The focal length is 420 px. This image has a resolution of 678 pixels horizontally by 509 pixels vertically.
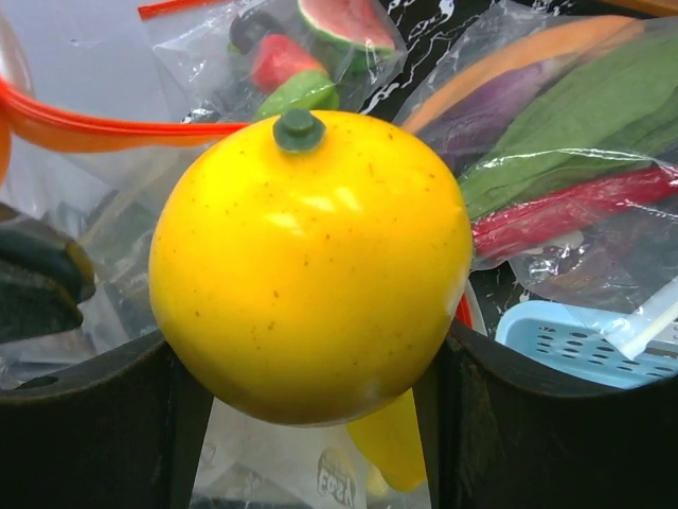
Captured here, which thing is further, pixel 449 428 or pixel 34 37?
pixel 34 37

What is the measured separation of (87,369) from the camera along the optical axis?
0.081 metres

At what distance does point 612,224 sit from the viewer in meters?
0.263

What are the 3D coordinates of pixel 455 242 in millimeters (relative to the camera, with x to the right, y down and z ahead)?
(23, -3, 85)

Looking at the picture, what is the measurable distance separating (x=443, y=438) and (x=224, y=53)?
538mm

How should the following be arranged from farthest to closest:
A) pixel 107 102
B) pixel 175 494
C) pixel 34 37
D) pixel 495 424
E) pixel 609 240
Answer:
pixel 107 102, pixel 34 37, pixel 609 240, pixel 175 494, pixel 495 424

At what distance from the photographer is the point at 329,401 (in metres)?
0.082

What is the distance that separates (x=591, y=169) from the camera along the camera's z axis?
0.263 m

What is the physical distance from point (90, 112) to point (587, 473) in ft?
1.929

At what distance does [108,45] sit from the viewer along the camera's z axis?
0.458 metres

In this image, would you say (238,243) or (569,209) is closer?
(238,243)

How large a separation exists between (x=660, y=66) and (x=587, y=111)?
0.049 meters

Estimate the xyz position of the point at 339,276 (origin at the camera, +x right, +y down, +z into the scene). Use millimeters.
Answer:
(0, 3, 76)

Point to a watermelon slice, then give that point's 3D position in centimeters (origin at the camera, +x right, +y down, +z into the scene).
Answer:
[343,18], at (0.4, -23.7, 40.9)

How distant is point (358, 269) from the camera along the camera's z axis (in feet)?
0.249

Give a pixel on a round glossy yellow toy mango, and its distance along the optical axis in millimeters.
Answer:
(307, 255), 75 millimeters

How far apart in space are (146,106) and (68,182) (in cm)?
14.2

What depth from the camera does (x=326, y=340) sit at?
0.076 metres

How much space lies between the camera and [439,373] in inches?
4.17
